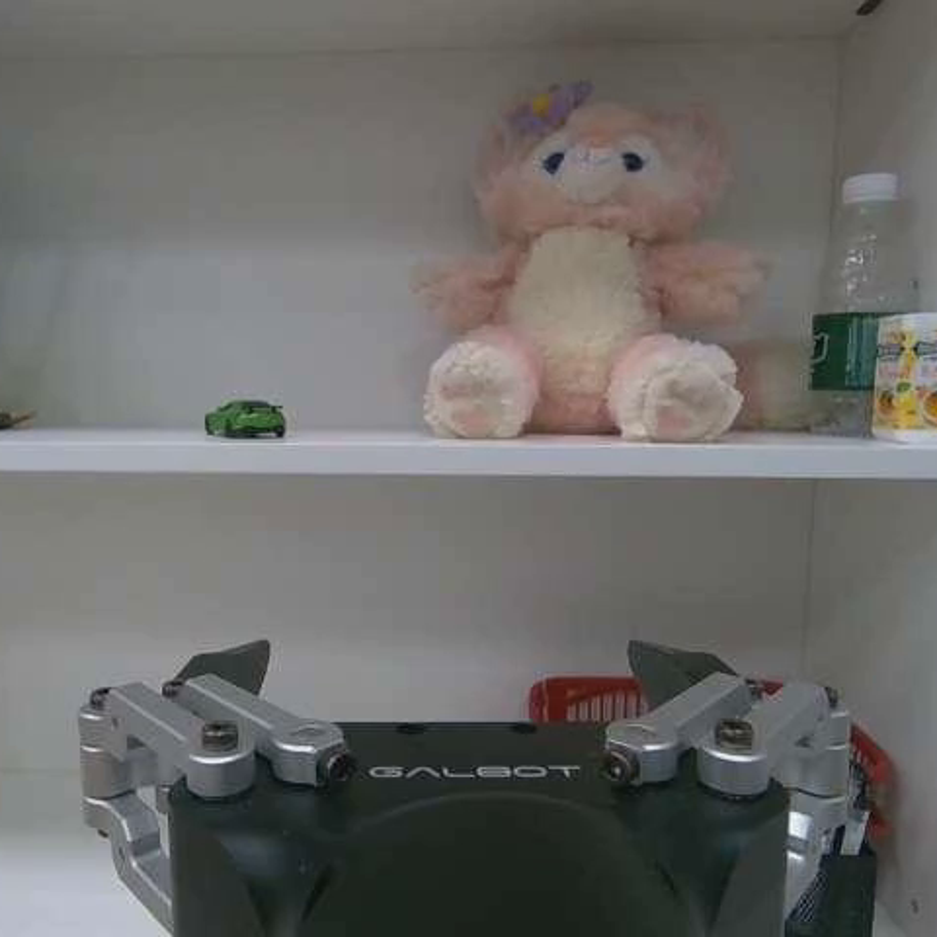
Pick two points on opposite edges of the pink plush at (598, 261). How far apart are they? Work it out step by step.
Real size ~ 20.7 cm
Edge pixels: (465, 259), (758, 265)
Size in the image = sqrt((758 - 465)**2 + (265 - 259)**2) = 293 px
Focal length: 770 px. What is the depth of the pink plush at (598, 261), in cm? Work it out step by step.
Distance from the camera = focal length * real size / size in the image = 770 * 20.7 / 293 = 54.4 cm
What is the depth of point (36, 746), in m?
0.75
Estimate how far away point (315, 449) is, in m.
0.46
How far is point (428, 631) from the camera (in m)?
0.72
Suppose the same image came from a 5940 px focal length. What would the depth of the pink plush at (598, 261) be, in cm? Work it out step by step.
Distance from the camera = focal length * real size / size in the image = 5940 * 20.7 / 293 = 419.7 cm
